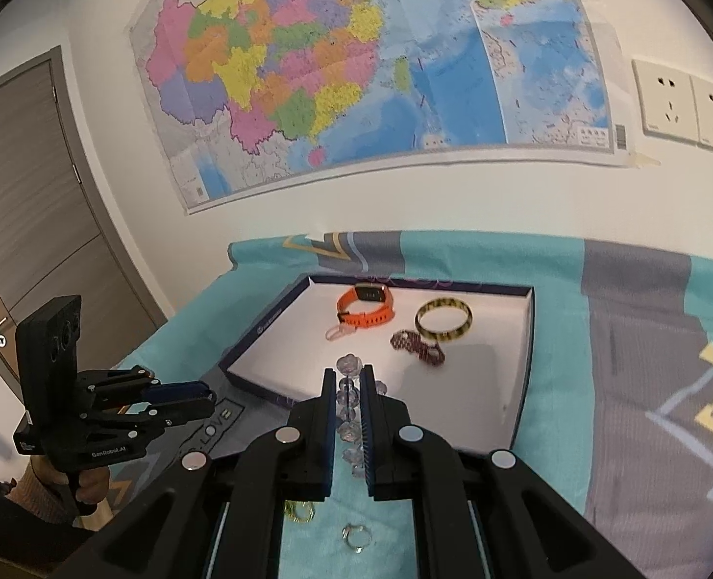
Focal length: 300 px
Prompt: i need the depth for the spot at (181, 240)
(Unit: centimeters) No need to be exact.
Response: 85

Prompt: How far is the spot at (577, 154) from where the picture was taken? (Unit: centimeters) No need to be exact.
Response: 24

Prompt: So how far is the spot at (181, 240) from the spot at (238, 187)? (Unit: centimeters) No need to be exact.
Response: 44

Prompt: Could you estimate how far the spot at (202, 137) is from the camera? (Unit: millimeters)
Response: 530

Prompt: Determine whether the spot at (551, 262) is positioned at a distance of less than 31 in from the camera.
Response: yep

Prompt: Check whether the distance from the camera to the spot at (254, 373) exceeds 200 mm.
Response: yep

